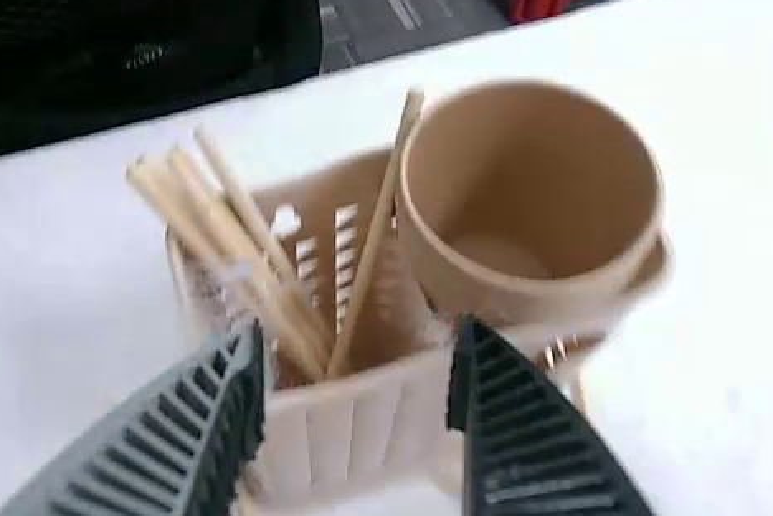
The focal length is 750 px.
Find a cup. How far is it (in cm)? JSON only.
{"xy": [531, 189], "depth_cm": 25.2}
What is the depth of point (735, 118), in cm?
40.4
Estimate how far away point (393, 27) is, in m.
1.478
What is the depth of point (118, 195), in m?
0.400
